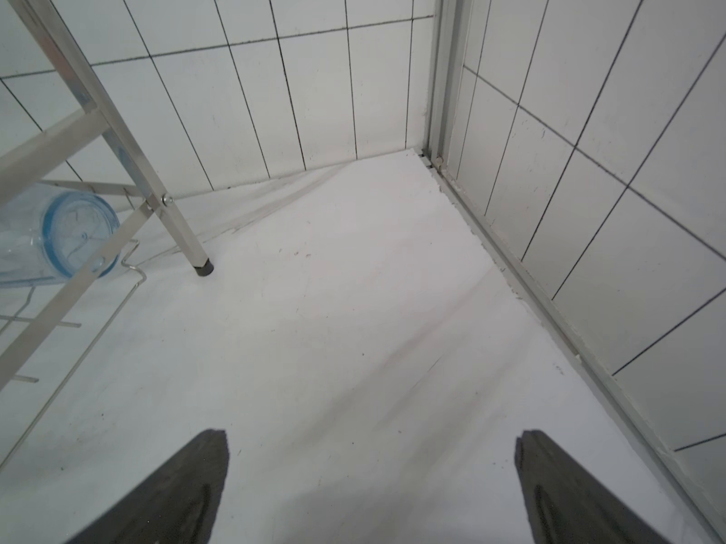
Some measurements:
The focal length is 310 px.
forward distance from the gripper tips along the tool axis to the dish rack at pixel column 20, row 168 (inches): 3.7
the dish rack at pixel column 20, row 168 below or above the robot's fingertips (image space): above
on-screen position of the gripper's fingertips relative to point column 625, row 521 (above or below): above
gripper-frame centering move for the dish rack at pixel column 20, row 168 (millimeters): left 178; up 63
